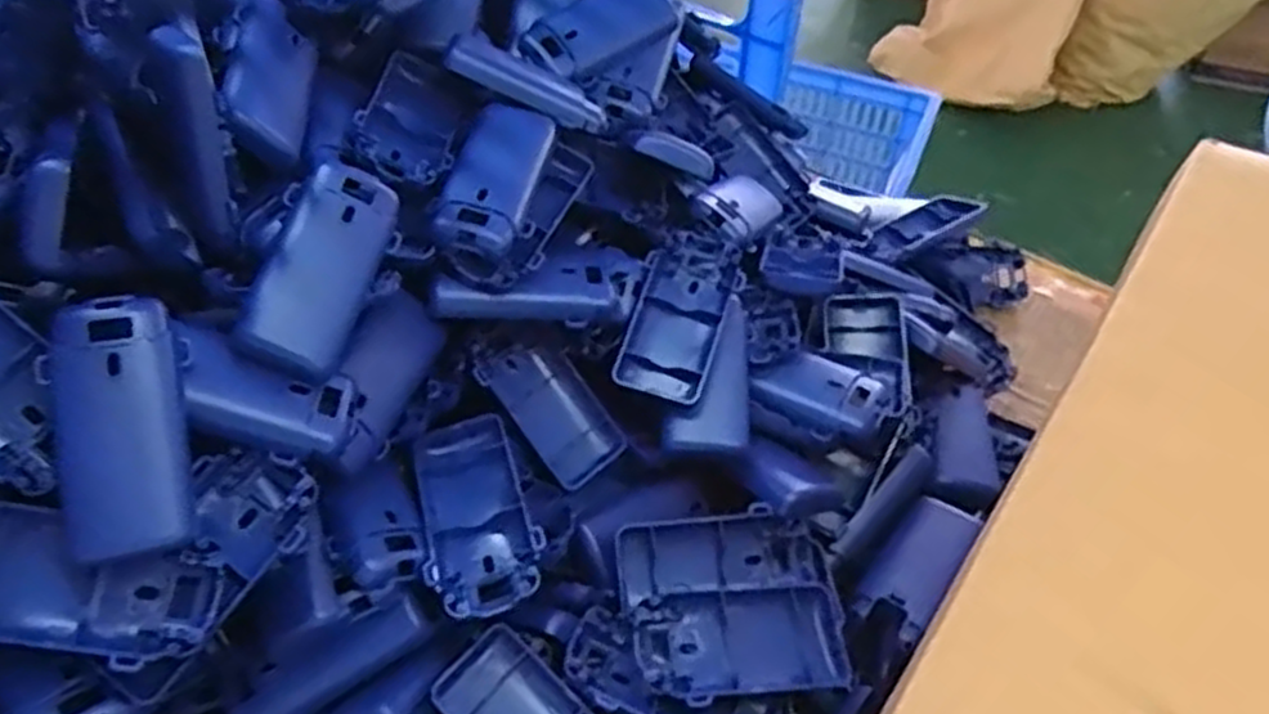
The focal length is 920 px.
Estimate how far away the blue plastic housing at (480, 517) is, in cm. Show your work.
Opposite edges: (441, 428), (502, 613)
Real size ≈ 9.0 cm
Size in pixels = √((502 - 441)² + (613 - 428)²) = 195 px
Depth = focal length · real size / size in pixels = 920 · 9.0 / 195 = 42.5 cm
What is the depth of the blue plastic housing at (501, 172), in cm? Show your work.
Opposite edges: (518, 106), (464, 250)
Real size ≈ 7.9 cm
Size in pixels = √((518 - 464)² + (250 - 106)²) = 154 px
Depth = focal length · real size / size in pixels = 920 · 7.9 / 154 = 47.2 cm
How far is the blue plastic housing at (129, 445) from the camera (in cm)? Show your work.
Opposite edges: (104, 297), (134, 556)
Real size ≈ 9.7 cm
Size in pixels = √((134 - 104)² + (556 - 297)²) = 261 px
Depth = focal length · real size / size in pixels = 920 · 9.7 / 261 = 34.2 cm
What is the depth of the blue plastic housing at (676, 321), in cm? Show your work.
Opposite edges: (704, 240), (652, 397)
Real size ≈ 8.8 cm
Size in pixels = √((704 - 652)² + (397 - 240)²) = 165 px
Depth = focal length · real size / size in pixels = 920 · 8.8 / 165 = 49.1 cm
